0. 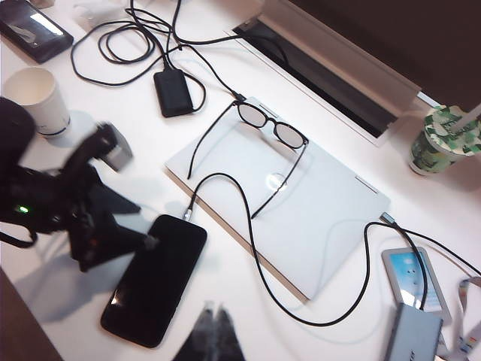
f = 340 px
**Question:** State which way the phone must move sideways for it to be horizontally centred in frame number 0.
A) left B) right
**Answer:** B

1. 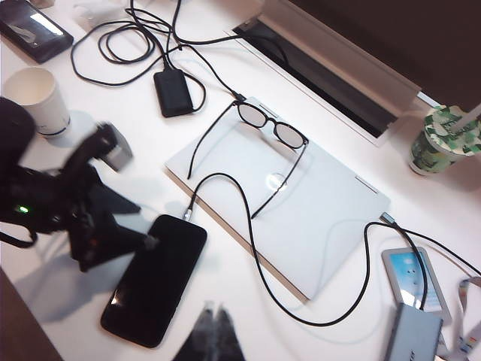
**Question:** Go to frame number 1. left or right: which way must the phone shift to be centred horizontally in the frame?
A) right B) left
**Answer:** A

